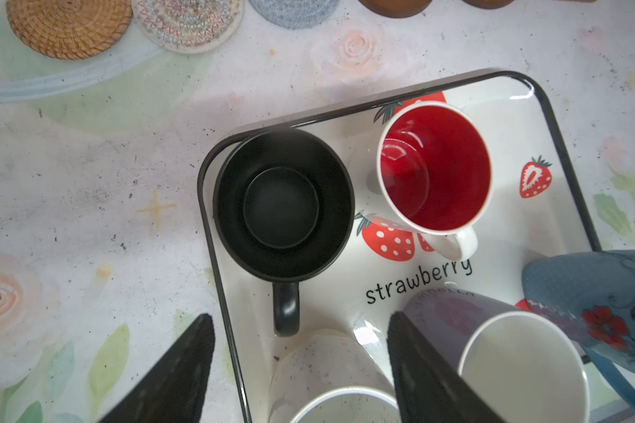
Along the hand's own axes, what displacement gets it to the tray @ (x=525, y=94) (centimetres)? Return JSON. Use signs: + is right and up and forward.
=> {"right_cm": 23, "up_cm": 4, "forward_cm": 22}
